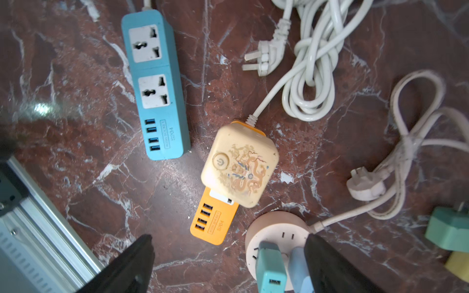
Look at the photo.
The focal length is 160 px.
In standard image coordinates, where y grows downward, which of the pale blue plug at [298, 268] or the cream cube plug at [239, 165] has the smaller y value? the cream cube plug
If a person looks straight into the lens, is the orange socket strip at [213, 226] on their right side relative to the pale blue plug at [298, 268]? yes
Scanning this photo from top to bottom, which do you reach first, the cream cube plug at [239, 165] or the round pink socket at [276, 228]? the cream cube plug
